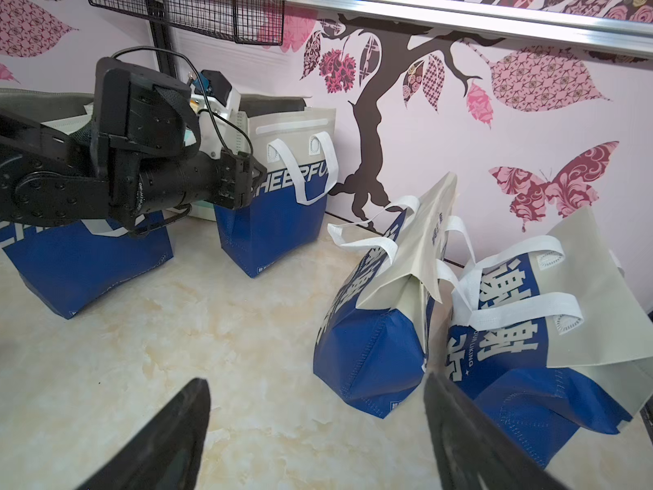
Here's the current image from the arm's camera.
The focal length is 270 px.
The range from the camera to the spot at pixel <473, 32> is 44.8 cm.
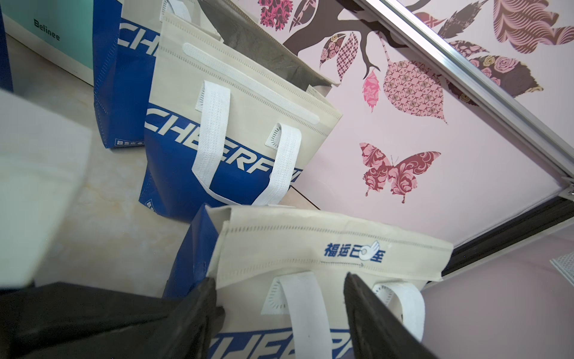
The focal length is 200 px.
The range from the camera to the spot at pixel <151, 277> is 26.6 cm.
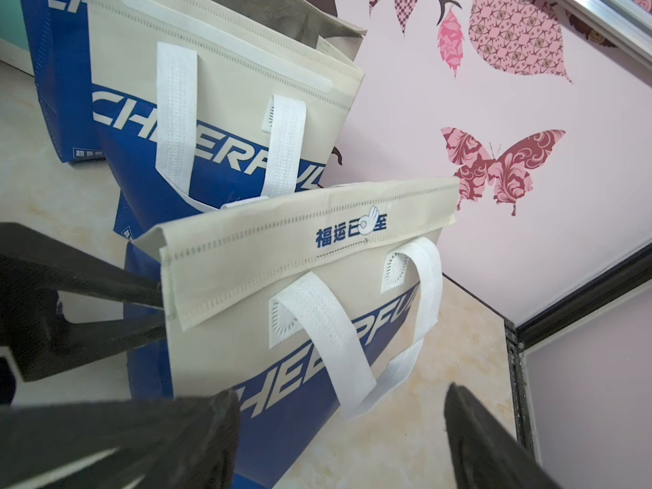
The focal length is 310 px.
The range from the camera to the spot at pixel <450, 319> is 53.1 cm.
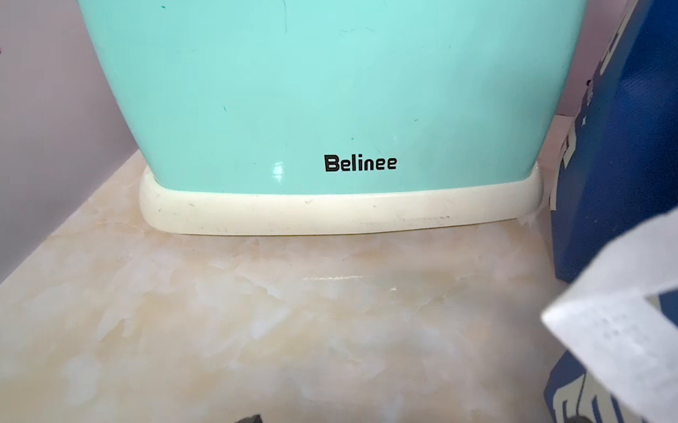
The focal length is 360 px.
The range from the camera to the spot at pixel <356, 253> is 23.7 cm.
